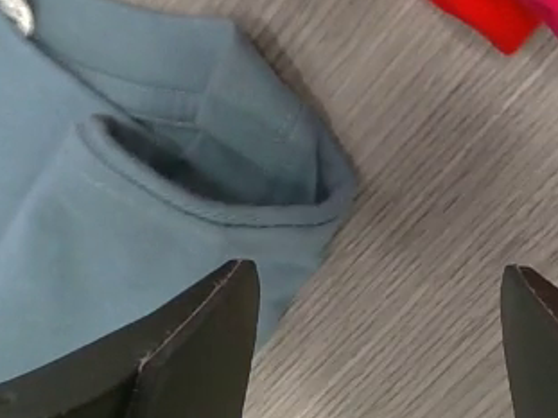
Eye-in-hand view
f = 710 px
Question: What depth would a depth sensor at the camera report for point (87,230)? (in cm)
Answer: About 22.3 cm.

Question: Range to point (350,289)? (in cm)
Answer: About 19.1 cm.

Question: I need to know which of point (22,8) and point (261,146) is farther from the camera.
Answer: Point (22,8).

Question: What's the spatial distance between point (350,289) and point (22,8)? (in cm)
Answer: About 13.4 cm.

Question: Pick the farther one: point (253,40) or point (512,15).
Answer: Point (253,40).

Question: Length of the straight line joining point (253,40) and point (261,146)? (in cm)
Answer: About 3.0 cm.

